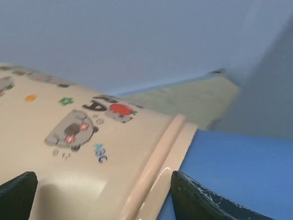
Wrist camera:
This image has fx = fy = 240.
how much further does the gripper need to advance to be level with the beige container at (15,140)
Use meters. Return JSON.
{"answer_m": 0.028}
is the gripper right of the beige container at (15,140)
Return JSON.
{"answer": true}
